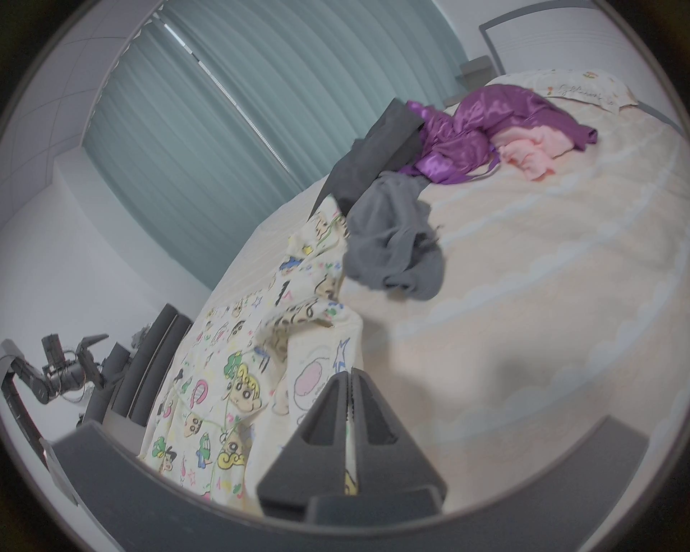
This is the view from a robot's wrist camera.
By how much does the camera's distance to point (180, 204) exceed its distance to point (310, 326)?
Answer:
About 47.0 inches
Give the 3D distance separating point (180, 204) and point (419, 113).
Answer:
About 80.6 inches
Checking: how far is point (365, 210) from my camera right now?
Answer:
About 8.2 inches
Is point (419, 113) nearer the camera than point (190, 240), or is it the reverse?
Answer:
Point (419, 113)
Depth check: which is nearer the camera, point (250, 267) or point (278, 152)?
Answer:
Point (250, 267)
